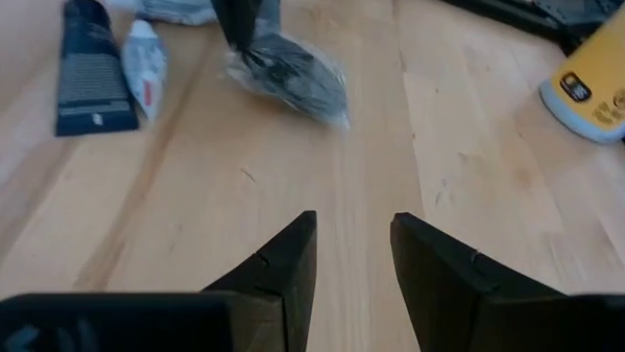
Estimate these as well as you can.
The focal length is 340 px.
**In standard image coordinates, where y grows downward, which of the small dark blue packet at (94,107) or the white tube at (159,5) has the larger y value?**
the small dark blue packet

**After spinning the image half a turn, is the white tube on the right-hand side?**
yes

